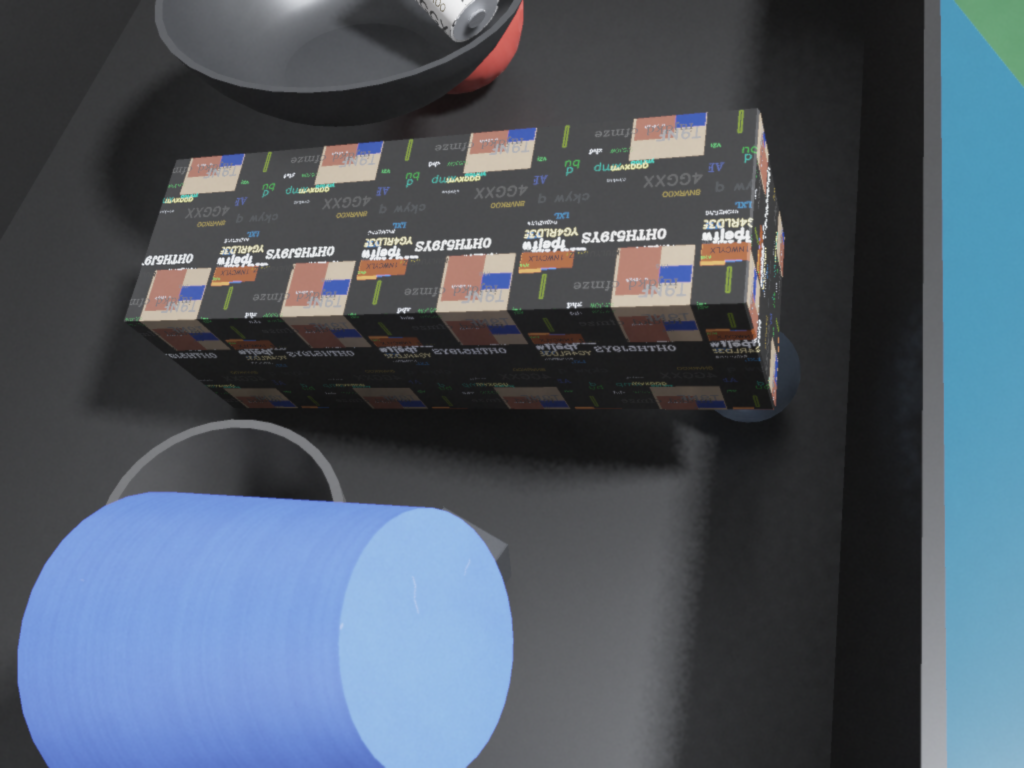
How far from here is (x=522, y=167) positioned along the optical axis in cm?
37.1

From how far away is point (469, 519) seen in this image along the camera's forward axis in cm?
42.8

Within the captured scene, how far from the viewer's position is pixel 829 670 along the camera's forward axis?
390mm

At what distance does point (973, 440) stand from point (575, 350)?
0.18 meters

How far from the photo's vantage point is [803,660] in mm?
392

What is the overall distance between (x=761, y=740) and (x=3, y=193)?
1.341 feet

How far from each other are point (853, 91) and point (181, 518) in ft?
1.37

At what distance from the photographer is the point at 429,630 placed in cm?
23.4

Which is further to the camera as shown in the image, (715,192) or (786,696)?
(786,696)

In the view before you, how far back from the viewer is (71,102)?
1.838 ft

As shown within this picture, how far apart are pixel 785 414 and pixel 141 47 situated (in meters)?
0.39

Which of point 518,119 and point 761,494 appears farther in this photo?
point 518,119

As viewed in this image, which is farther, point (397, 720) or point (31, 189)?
point (31, 189)

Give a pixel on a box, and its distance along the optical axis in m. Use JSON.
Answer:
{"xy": [478, 270], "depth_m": 0.358}

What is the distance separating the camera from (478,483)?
1.433 ft

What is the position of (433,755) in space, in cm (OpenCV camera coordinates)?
(-1.6, 7.7, 22.9)

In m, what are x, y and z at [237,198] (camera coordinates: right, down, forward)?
(-0.101, -0.068, 0.407)

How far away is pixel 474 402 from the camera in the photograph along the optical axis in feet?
1.37
